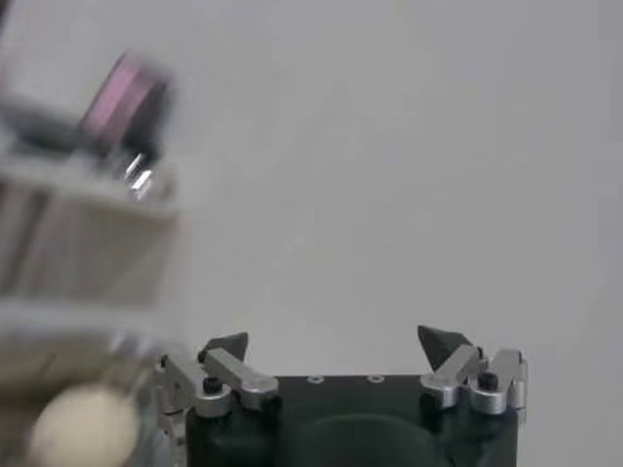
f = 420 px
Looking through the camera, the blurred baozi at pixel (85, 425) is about 13 inches away.
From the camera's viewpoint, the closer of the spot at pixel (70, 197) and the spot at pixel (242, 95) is the spot at pixel (242, 95).
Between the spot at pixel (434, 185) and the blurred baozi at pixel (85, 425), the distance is 19 inches.
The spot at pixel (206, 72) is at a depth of 38 inches.
